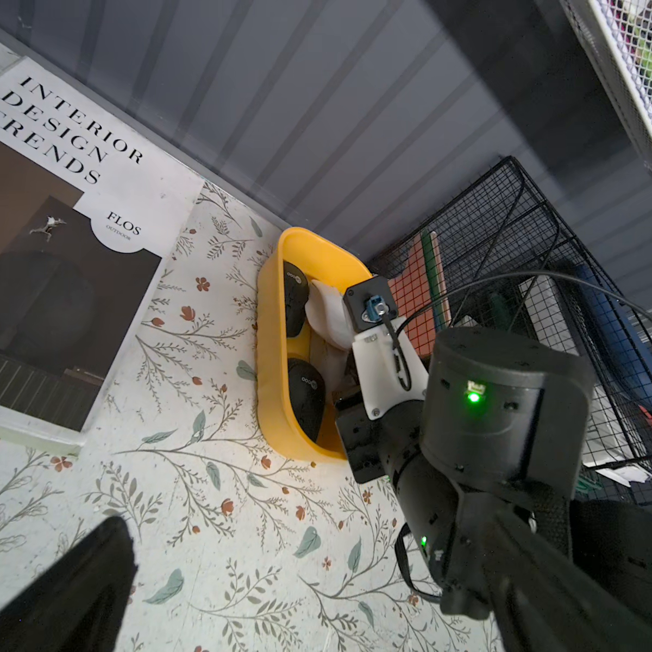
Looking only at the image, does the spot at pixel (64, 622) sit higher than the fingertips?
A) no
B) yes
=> A
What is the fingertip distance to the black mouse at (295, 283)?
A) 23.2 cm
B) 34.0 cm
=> B
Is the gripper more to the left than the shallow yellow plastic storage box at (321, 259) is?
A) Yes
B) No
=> A
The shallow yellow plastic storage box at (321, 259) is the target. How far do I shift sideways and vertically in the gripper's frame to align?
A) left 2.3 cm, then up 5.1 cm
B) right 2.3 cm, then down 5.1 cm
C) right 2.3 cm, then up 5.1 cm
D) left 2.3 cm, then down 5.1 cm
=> B
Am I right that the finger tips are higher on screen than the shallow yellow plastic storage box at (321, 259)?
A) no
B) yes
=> A
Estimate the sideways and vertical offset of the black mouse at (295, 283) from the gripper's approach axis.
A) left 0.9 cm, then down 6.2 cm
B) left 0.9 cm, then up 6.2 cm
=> A
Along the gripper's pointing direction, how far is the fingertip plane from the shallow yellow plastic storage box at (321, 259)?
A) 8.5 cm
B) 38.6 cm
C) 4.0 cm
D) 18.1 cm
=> B
